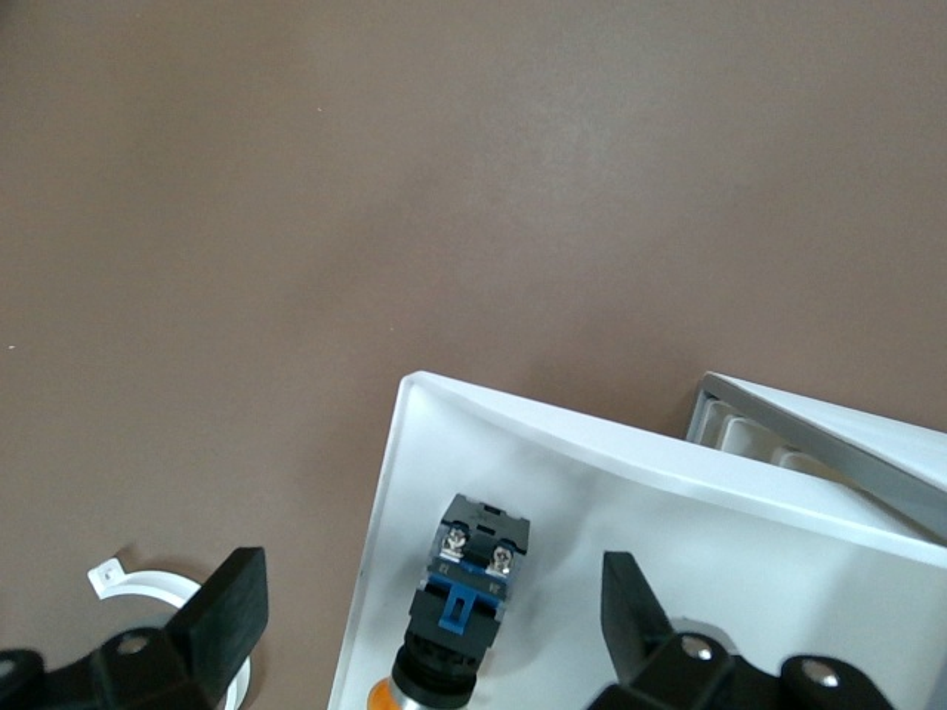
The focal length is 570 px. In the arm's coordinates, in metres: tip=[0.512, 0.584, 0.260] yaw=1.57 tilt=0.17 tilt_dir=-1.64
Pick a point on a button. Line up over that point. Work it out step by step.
Button: pixel (469, 579)
Spot straight below the gripper: (457, 529)
Error right in the picture ≈ 0.006 m
Error up in the picture ≈ -0.012 m
Picture right, in the arm's axes = (cos(yaw), sin(yaw)) = (cos(1.57), sin(1.57)) = (0.001, 1.000)
Picture up, in the arm's axes = (-sin(yaw), cos(yaw)) = (-1.000, 0.001)
Move = error right × picture right + error up × picture up = 0.006 × (0.001, 1.000) + (-0.012) × (-1.000, 0.001) = (0.012, 0.006) m
Target = tip + move = (0.512, 0.584) + (0.012, 0.006) = (0.524, 0.590) m
Length of the move = √(0.012² + 0.006²) = 0.013 m
Lined up before the move (within 0.02 m)? 0.013 < 0.02, so yes
